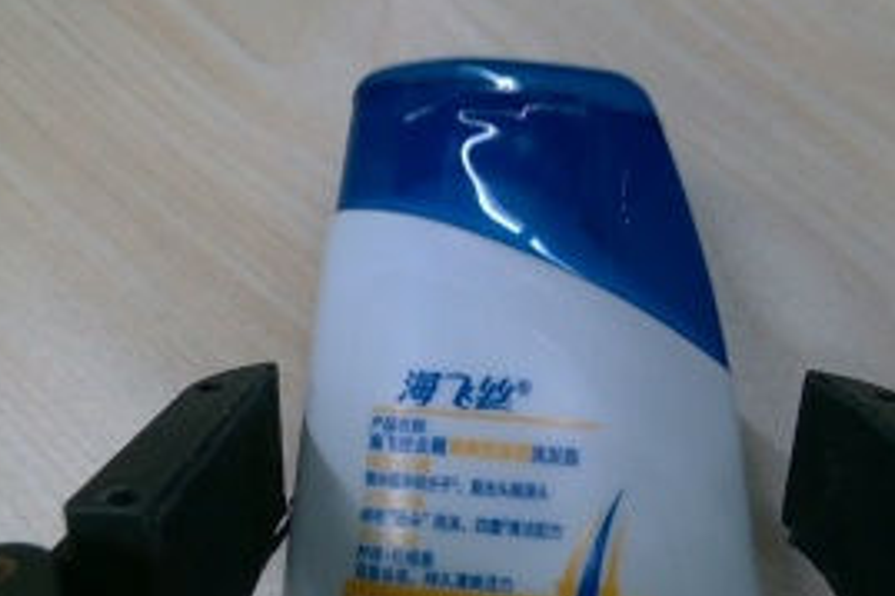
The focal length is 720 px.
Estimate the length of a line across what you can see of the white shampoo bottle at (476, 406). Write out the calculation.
Physical span ≈ 5.2 cm
Edges: (307, 406), (733, 406)
Apparent span = 733 - 307 = 426 px
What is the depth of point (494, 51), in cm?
12.7
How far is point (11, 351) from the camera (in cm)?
12.2
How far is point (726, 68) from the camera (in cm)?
12.5
